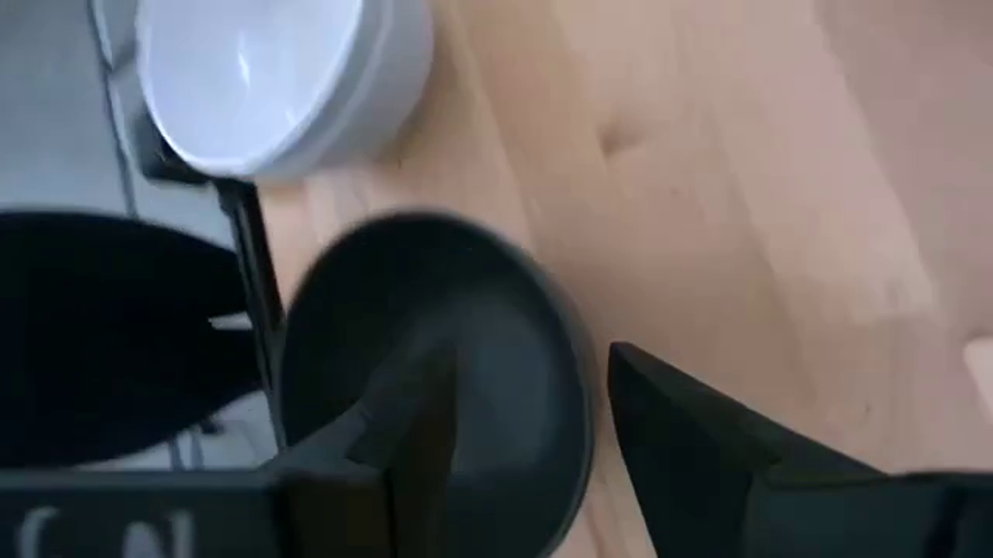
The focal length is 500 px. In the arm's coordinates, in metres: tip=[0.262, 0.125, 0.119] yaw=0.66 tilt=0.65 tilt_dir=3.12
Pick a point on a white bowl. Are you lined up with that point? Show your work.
White bowl: pixel (266, 78)
Spot straight below the gripper: (670, 328)
Error right in the image: about -0.193 m
Error up in the image: about 0.131 m
Image right, in the arm's axes = (cos(yaw), sin(yaw)) = (cos(0.66), sin(0.66)) = (0.790, 0.613)
Image up, in the arm's axes = (-sin(yaw), cos(yaw)) = (-0.613, 0.790)
Move = error right * image right + error up * image up = -0.193 * (0.790, 0.613) + 0.131 * (-0.613, 0.790) = (-0.233, -0.015) m
Goal = tip + move = (0.262, 0.125) + (-0.233, -0.015) = (0.029, 0.110) m
Distance to move = sqrt((-0.233)^2 + (-0.015)^2) = 0.233 m
Lined up (within 0.02 m)? 0.233 >= 0.02, so no
